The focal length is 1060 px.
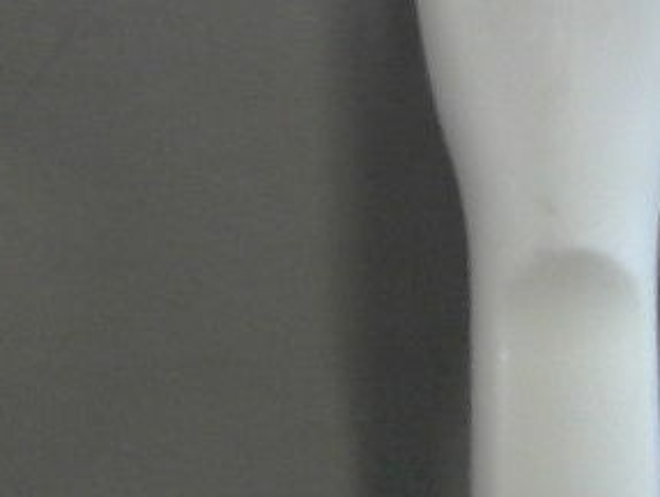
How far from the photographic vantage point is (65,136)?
29.9cm

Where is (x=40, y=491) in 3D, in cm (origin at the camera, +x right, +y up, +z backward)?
(-8.1, -6.8, -32.6)

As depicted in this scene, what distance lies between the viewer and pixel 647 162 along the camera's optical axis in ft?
0.561

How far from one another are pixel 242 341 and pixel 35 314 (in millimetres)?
58

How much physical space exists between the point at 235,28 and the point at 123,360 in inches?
3.89

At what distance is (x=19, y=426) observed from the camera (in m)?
0.322

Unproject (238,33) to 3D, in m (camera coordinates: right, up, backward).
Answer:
(-0.025, 0.058, -0.287)

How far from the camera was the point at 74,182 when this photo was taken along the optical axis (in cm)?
30.2

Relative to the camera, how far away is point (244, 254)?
0.303 metres

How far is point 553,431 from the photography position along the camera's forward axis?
162 millimetres

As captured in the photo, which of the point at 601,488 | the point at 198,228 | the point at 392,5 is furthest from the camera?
the point at 198,228

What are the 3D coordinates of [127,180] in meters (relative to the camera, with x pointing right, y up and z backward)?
(-0.055, 0.019, -0.300)

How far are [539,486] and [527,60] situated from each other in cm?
6.5

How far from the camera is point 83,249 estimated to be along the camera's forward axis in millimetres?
306

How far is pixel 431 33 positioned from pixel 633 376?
0.065 metres

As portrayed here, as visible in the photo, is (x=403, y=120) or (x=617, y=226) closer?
(x=617, y=226)

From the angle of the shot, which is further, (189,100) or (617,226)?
(189,100)

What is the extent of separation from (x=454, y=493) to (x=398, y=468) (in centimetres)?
1.8

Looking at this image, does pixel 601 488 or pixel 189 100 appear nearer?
pixel 601 488

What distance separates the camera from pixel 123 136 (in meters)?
0.297

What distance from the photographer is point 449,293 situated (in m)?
0.300

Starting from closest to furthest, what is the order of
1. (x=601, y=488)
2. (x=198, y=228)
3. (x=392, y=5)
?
(x=601, y=488), (x=392, y=5), (x=198, y=228)

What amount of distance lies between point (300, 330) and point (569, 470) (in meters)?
0.154
